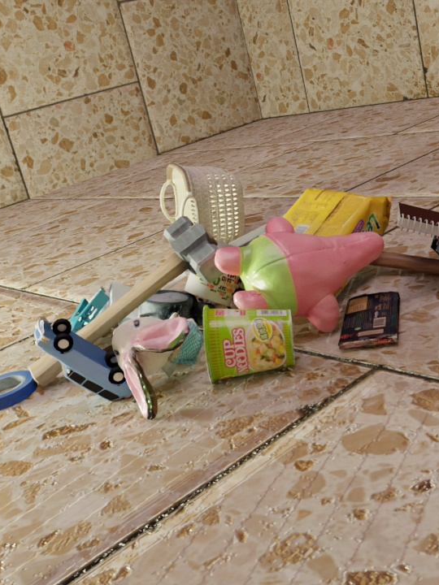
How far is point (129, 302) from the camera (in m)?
1.044
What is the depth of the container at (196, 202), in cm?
160.1
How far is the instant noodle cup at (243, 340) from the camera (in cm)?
93.1
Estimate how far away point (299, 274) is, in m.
0.976
